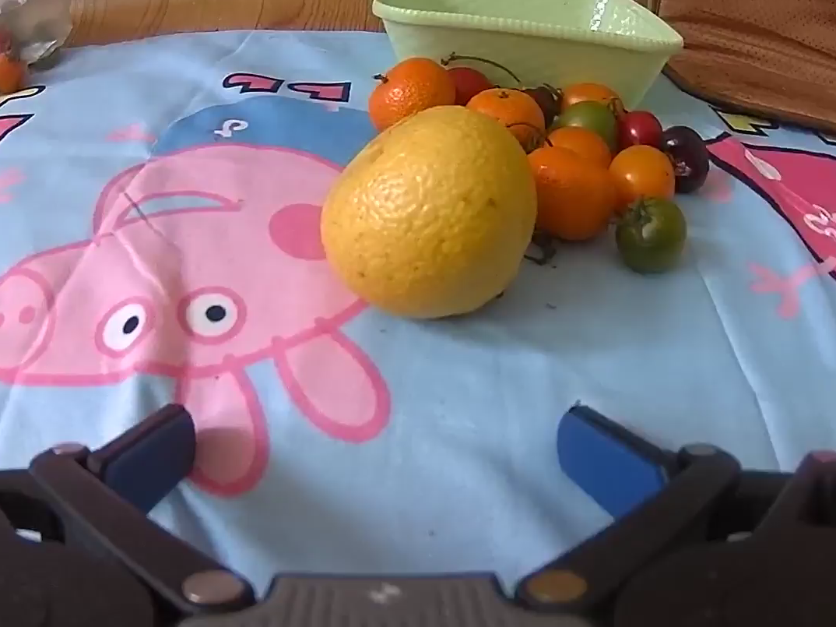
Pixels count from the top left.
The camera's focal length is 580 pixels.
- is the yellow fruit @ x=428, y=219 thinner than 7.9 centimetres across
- yes
